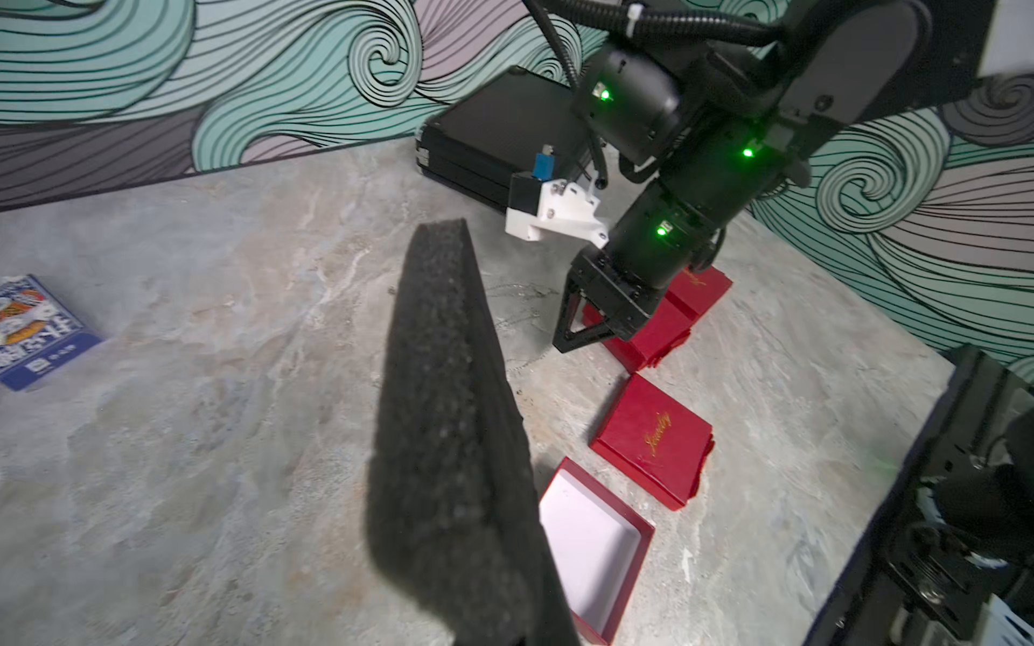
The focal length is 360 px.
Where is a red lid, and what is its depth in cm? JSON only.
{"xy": [655, 440], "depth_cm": 32.1}
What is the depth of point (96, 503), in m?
0.249
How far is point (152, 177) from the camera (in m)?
0.449
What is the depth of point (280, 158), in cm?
51.8
